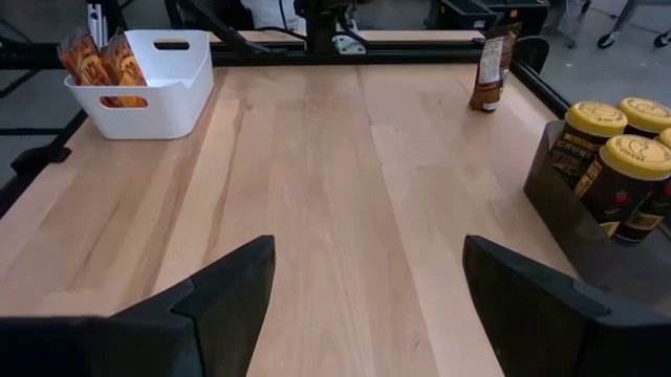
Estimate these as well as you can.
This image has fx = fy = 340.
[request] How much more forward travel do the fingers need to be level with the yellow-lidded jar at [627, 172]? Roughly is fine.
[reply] 0.17 meters
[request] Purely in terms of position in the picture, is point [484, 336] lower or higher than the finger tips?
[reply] lower
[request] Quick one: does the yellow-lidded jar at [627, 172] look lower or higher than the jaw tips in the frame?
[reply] higher
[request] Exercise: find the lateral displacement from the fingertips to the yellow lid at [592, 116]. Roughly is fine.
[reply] right 0.23 meters
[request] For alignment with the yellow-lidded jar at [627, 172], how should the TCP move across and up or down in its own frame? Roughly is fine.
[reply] right 0.23 meters, then down 0.03 meters
